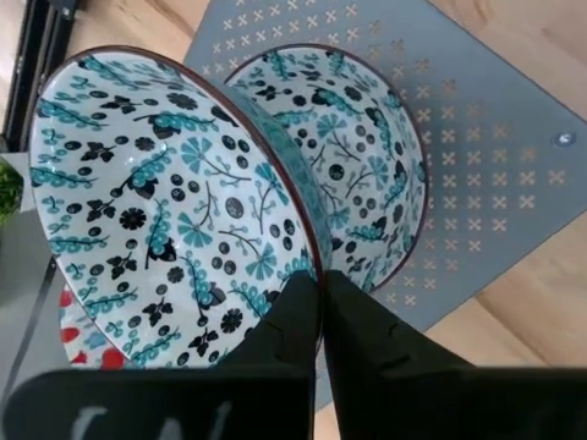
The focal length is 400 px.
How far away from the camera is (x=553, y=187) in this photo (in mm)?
181

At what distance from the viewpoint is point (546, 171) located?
18.1cm

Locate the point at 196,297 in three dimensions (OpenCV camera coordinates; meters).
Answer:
(-0.040, 0.032, 0.163)

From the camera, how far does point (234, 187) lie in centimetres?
15.2

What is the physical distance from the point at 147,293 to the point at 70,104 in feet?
0.258

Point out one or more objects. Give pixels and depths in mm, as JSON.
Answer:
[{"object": "blue-green bowl", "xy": [165, 220], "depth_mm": 166}]

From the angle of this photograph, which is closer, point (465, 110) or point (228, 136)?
point (228, 136)

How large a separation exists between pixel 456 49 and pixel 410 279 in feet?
0.394

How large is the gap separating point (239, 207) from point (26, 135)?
648 millimetres

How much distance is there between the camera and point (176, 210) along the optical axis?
165 millimetres

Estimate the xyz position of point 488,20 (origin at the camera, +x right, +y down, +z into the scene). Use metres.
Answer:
(0.149, -0.153, 0.306)

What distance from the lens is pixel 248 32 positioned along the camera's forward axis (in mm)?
235

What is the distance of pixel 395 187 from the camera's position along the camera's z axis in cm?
18.0

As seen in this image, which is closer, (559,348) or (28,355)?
(559,348)

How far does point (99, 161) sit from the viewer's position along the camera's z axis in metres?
0.148

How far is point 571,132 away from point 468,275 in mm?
81

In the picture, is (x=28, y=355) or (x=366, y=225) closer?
(x=366, y=225)

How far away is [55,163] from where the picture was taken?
0.140 meters
